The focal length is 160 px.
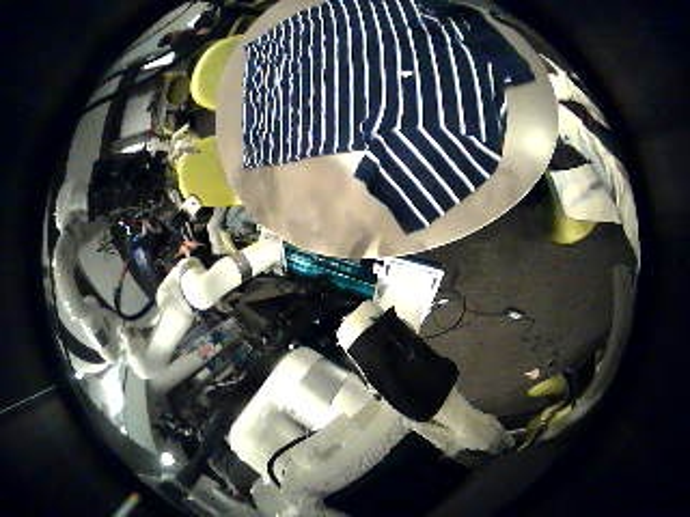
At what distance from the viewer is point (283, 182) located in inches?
12.87

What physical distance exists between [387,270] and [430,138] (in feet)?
0.874

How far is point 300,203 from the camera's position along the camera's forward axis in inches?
12.93

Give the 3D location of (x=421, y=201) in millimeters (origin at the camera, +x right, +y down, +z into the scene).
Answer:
(114, -74, 207)

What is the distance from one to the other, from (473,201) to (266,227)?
0.470m

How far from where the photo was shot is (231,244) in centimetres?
147.9

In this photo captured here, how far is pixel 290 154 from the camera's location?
285 mm

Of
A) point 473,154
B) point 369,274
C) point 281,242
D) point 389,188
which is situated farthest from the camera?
point 281,242

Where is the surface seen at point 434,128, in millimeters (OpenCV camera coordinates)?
(121, -161, 154)

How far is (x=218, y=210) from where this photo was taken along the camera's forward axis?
1428 millimetres

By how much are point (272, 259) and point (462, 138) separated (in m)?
0.552

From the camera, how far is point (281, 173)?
319 millimetres

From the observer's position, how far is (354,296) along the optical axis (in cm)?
46.1

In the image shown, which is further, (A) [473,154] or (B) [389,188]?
(B) [389,188]

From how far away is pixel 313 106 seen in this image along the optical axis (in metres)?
0.214

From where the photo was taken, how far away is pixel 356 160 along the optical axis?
231 millimetres

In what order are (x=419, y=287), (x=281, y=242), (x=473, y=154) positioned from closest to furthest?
(x=473, y=154)
(x=419, y=287)
(x=281, y=242)

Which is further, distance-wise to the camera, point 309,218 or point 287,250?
point 287,250

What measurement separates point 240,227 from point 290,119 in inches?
57.49

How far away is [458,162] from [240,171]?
1.673ft

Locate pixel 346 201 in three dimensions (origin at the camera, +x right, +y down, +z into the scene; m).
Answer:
(0.011, -0.092, 0.273)

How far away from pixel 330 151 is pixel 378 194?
0.109 m
